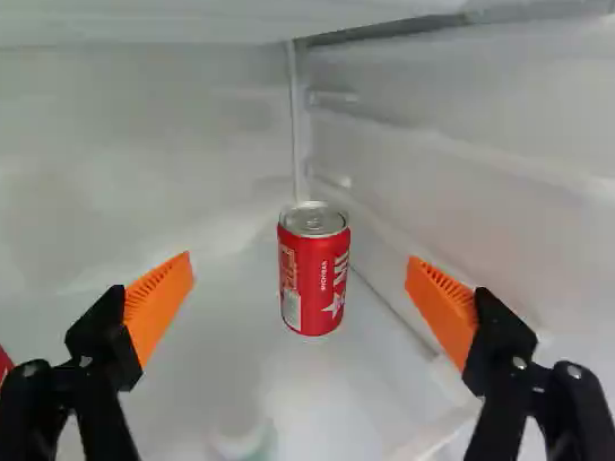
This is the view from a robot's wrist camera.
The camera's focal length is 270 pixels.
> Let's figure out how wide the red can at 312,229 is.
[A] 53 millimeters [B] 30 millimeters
[A] 53 millimeters
